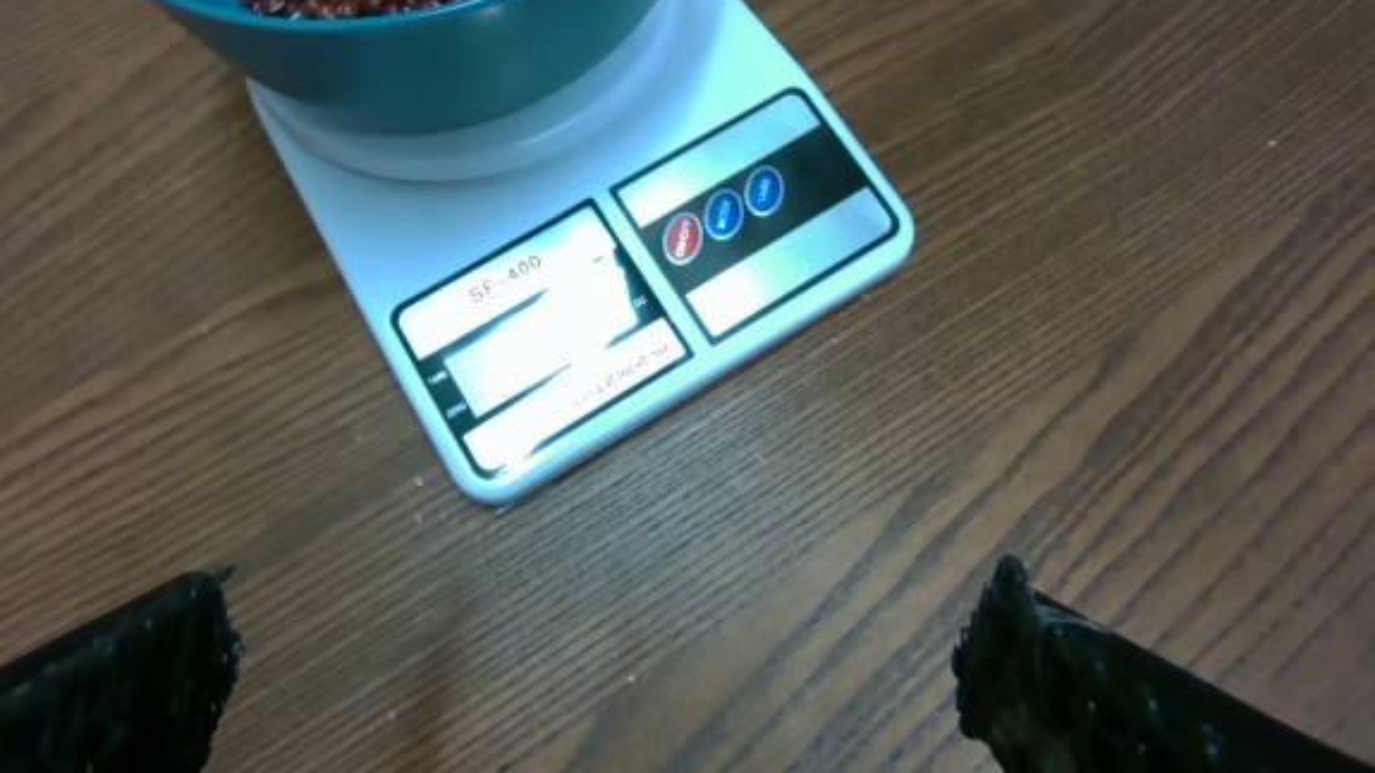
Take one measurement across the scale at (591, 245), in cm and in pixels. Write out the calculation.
Physical size: about 15.1 cm
Edges: (360, 303), (794, 59)
Apparent size = sqrt((794 - 360)^2 + (303 - 59)^2) = 498 px
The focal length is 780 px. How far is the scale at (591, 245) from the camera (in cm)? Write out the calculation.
Distance = focal length * physical size / apparent size = 780 * 15.1 / 498 = 23.7 cm
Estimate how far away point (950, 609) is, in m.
0.204
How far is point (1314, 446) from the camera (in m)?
0.213
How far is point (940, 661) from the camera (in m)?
0.200
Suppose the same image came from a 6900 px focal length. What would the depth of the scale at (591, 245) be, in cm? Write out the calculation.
Distance = focal length * physical size / apparent size = 6900 * 15.1 / 498 = 209.2 cm
